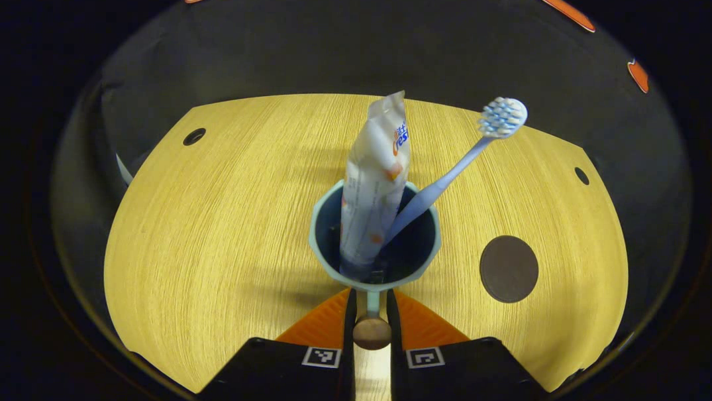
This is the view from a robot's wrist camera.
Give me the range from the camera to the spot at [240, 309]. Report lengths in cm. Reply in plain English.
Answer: 19.1 cm from the camera.
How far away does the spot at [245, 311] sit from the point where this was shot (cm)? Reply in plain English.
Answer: It's roughly 19.1 cm from the lens.
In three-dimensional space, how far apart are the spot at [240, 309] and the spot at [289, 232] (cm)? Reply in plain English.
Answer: About 12.9 cm apart.
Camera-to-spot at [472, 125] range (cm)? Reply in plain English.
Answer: That's 37.4 cm.
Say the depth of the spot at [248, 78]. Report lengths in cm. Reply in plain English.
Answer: It's roughly 34.5 cm from the lens.
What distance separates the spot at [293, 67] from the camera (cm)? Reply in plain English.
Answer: 32.8 cm, roughly.
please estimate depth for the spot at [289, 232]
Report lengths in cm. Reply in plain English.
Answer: I'd say 24.8 cm.
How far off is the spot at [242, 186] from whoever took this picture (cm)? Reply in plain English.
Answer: Around 28.2 cm.
